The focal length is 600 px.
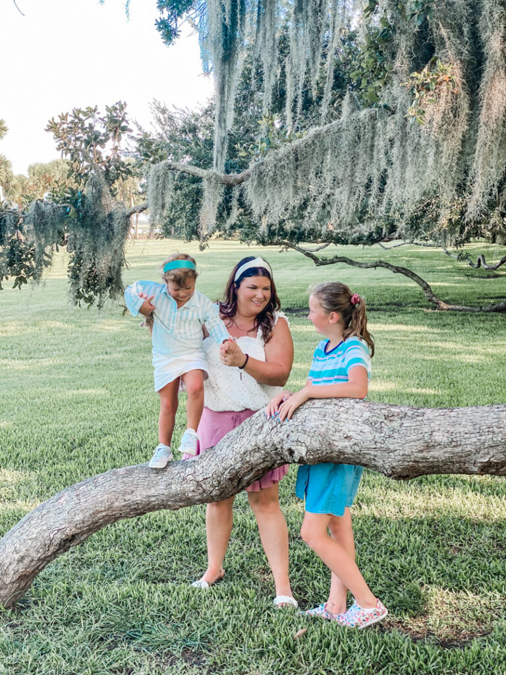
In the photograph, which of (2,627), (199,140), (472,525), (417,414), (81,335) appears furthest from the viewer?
(81,335)

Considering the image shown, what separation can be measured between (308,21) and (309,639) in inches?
173

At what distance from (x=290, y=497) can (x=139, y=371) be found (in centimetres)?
515

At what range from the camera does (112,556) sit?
3449 millimetres

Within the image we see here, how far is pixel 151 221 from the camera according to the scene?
4992 millimetres

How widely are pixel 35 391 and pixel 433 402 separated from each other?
198 inches

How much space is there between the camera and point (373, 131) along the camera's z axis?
4859 millimetres

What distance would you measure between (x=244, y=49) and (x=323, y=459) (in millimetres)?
3984

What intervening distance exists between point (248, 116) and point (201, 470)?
7.03m

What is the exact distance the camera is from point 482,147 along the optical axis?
4.29m

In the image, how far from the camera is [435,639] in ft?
8.66

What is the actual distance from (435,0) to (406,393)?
4267 millimetres

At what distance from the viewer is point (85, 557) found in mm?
3473

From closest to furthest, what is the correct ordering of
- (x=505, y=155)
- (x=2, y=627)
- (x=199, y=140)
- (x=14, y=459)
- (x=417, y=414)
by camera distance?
(x=417, y=414) < (x=2, y=627) < (x=505, y=155) < (x=14, y=459) < (x=199, y=140)

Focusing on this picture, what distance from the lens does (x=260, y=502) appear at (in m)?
2.90

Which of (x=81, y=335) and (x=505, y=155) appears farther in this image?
(x=81, y=335)

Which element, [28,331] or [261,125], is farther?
[28,331]

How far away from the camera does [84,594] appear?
302 cm

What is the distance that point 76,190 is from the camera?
4.88 metres

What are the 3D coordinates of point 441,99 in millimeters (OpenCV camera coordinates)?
(1298, -1638, 4109)

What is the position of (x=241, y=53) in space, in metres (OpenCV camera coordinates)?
(-0.10, -2.38, 5.00)

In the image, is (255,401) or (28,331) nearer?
(255,401)

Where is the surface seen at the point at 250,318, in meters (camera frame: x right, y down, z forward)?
(-0.01, -0.09, 2.89)
